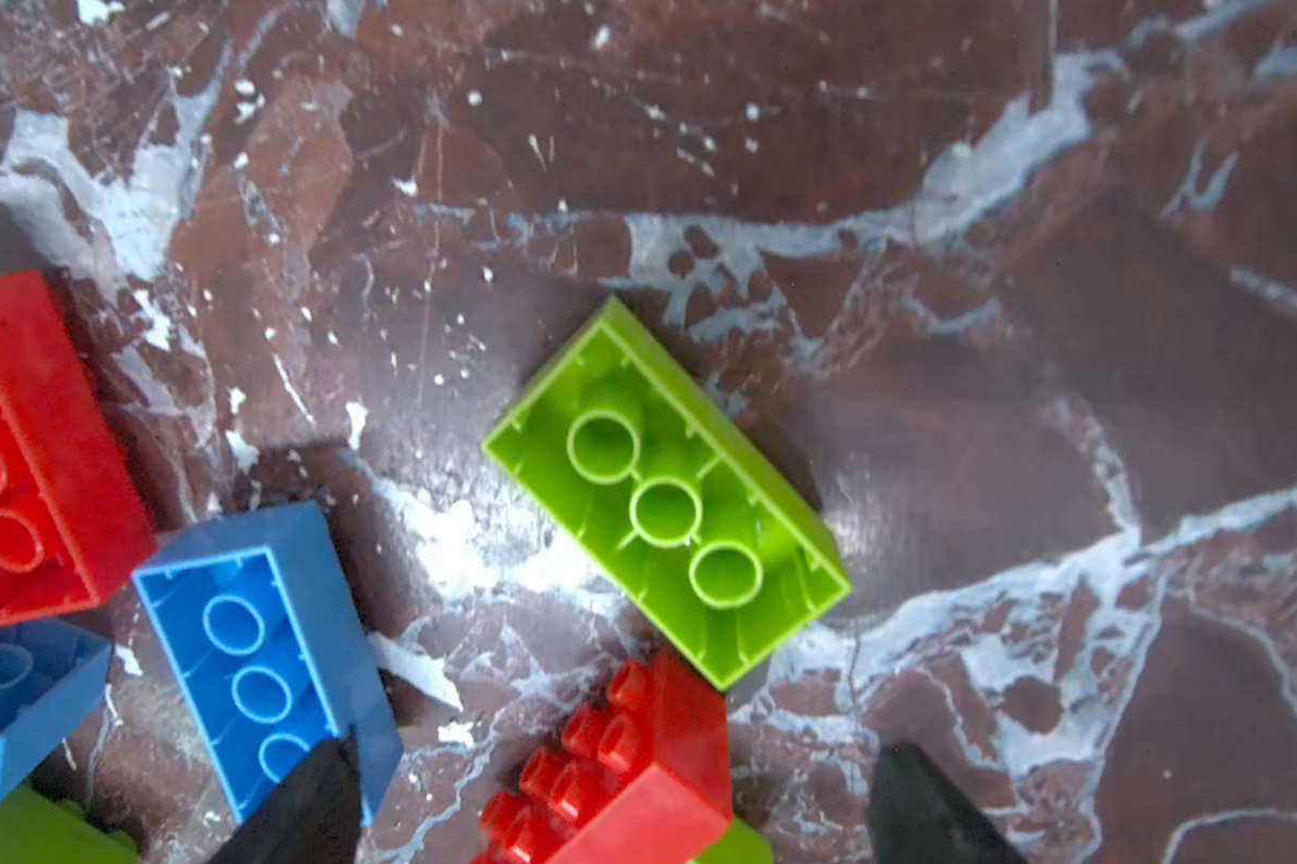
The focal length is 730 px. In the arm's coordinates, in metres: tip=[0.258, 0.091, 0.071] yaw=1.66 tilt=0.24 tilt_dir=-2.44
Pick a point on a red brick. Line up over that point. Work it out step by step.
Red brick: pixel (607, 814)
Spot straight below the gripper: (630, 578)
Gap right in the picture: about -0.003 m
Gap up in the picture: about -0.042 m
Picture right, in the arm's axes = (cos(yaw), sin(yaw)) = (cos(1.66), sin(1.66)) = (-0.089, 0.996)
Picture up, in the arm's axes = (-sin(yaw), cos(yaw)) = (-0.996, -0.089)
Move = gap right * picture right + gap up * picture up = -0.003 * (-0.089, 0.996) + (-0.042) * (-0.996, -0.089) = (0.042, 0.001) m
Goal = tip + move = (0.258, 0.091) + (0.042, 0.001) = (0.300, 0.092) m
Length of the move = sqrt(0.042^2 + 0.001^2) = 0.042 m
Lined up to begin with (within 0.02 m)? 0.042 >= 0.02, so no
